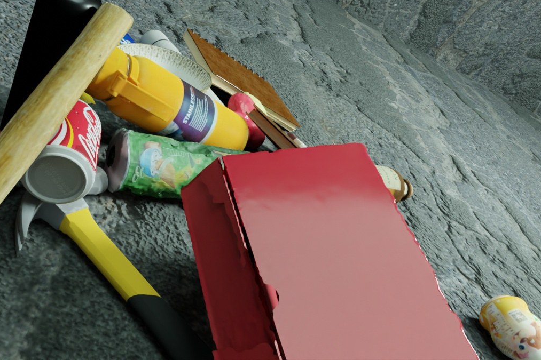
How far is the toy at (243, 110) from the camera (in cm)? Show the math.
Opposite edges: (235, 93), (260, 146)
True span across the view: about 9.1 cm
Span in pixels = sqrt((260 - 235)^2 + (146 - 93)^2) = 59 px
Focal length: about 490 px
Distance = focal length * true span / span in pixels = 490 * 9.1 / 59 = 75.6 cm
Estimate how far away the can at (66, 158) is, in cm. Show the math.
Opposite edges: (97, 114), (36, 198)
True span across the view: about 9.7 cm
Span in pixels = sqrt((97 - 36)^2 + (198 - 114)^2) = 104 px
Distance = focal length * true span / span in pixels = 490 * 9.7 / 104 = 45.7 cm
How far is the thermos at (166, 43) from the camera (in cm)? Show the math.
Opposite edges: (140, 38), (223, 104)
True span across the view: about 17.1 cm
Span in pixels = sqrt((223 - 140)^2 + (104 - 38)^2) = 106 px
Distance = focal length * true span / span in pixels = 490 * 17.1 / 106 = 79.0 cm
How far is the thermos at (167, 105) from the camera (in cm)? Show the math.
Opposite edges: (104, 62), (244, 148)
True span across the view: about 20.0 cm
Span in pixels = sqrt((244 - 104)^2 + (148 - 62)^2) = 164 px
Distance = focal length * true span / span in pixels = 490 * 20.0 / 164 = 59.8 cm
